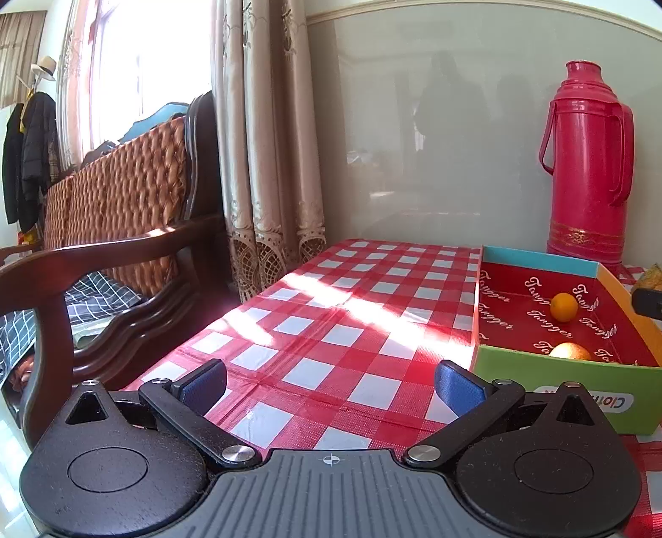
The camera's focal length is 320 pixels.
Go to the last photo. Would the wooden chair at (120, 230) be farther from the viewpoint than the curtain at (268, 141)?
yes
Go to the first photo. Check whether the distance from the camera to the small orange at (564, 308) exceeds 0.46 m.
no
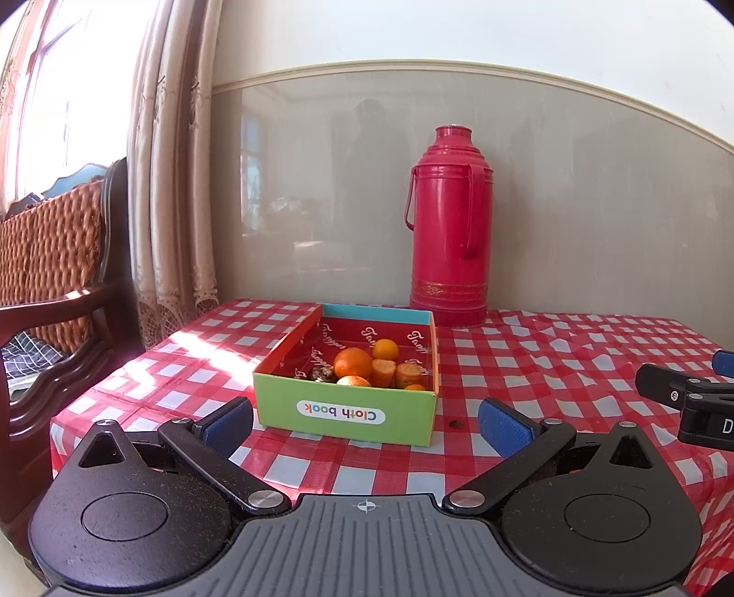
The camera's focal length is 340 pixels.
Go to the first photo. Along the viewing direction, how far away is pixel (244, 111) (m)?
0.571
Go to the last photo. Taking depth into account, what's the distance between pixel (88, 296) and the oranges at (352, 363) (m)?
0.651
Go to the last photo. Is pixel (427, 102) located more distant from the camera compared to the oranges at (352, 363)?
yes
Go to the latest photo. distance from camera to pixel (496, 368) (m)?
0.444
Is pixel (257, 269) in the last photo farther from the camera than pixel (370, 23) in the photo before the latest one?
yes
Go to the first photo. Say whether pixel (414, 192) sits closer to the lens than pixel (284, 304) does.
no
